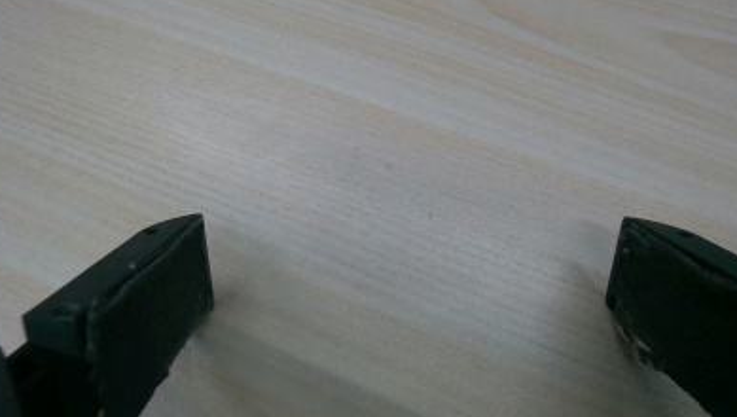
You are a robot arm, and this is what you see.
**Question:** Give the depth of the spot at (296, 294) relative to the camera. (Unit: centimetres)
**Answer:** 11.7cm from the camera.

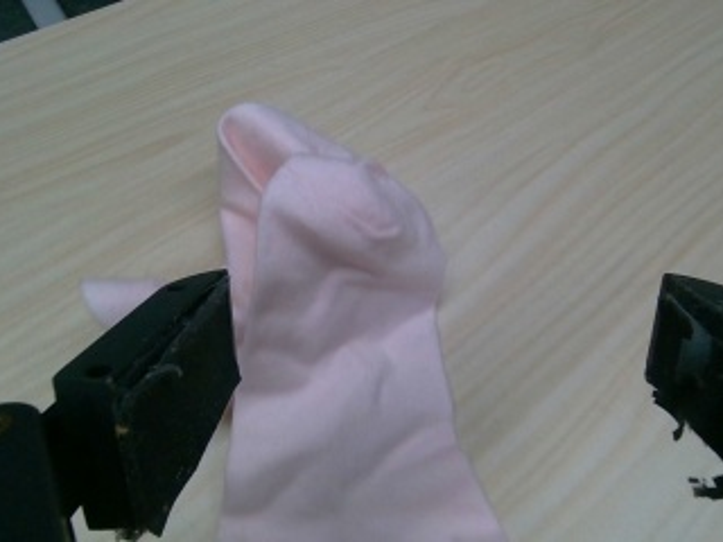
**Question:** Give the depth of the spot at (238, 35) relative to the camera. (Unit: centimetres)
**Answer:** 28.4cm from the camera.

